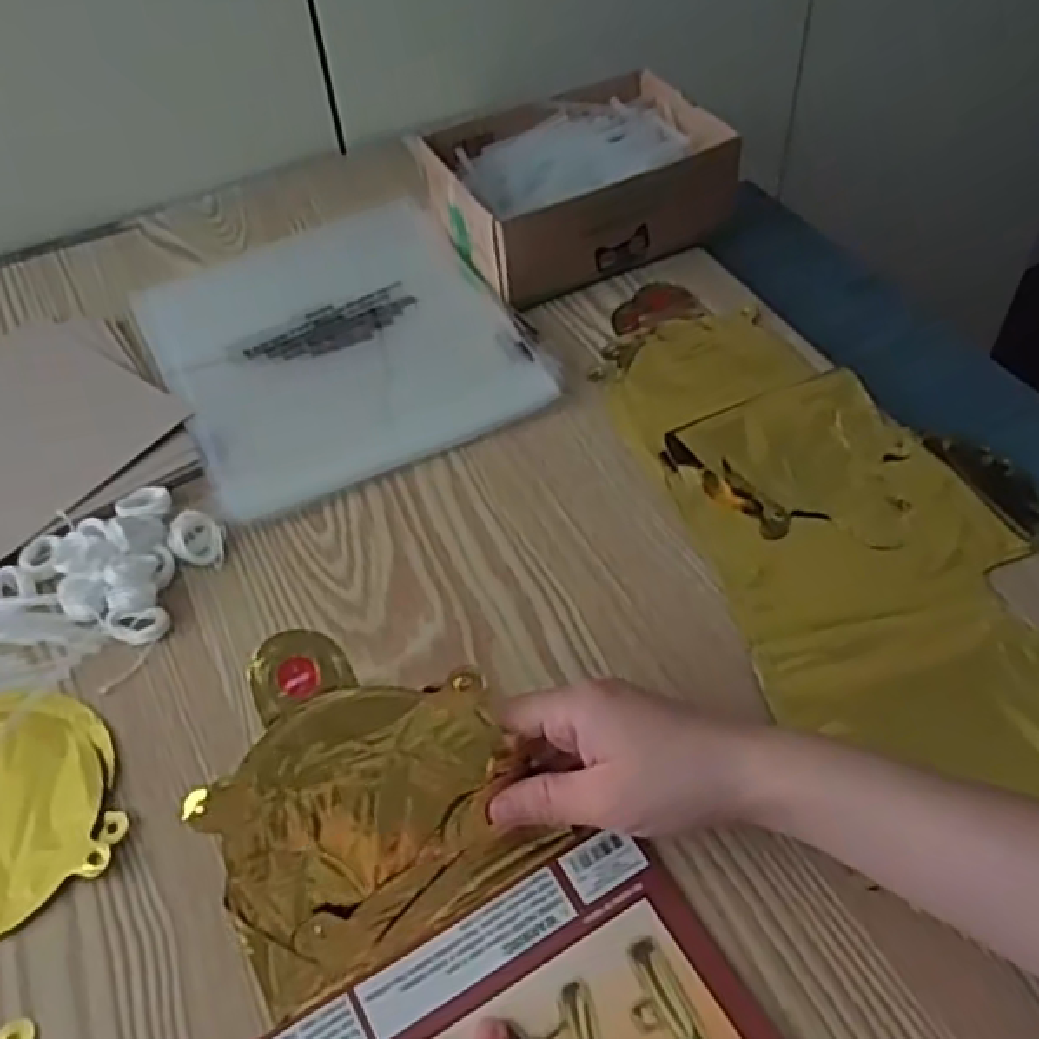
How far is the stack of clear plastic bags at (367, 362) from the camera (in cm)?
61.9
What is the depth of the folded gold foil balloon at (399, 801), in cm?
38.7
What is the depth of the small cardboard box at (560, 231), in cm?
66.6
